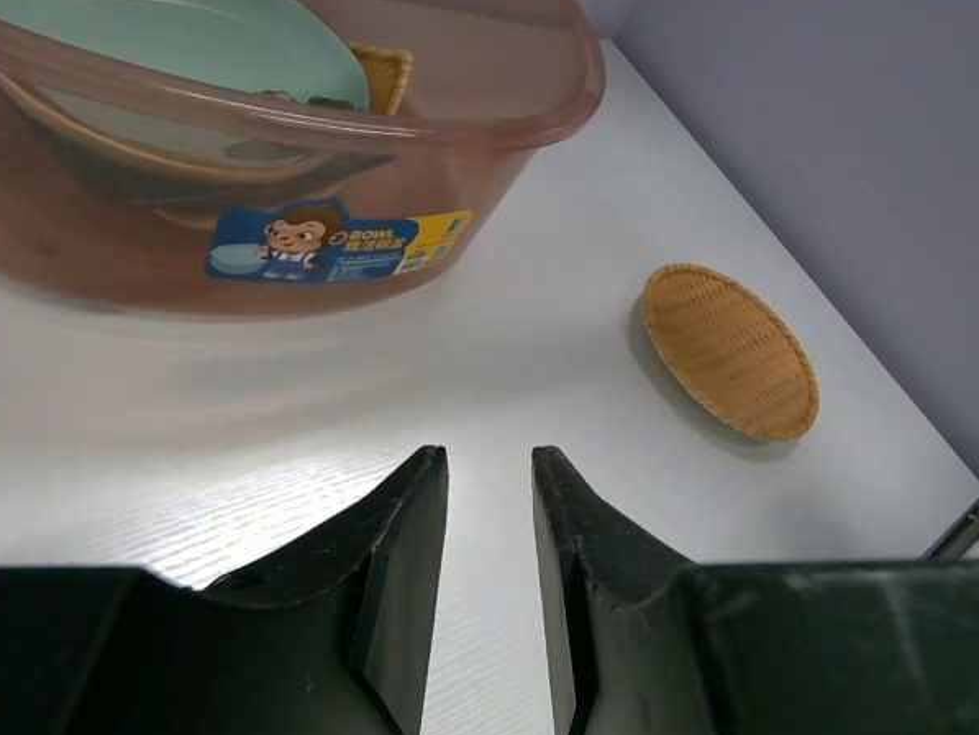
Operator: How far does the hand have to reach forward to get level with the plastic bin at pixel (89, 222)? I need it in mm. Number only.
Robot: 145
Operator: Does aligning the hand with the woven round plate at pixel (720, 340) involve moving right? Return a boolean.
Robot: True
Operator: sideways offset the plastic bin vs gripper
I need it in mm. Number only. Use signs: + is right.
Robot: -174
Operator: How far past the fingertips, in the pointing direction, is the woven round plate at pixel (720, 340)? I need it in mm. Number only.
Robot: 295
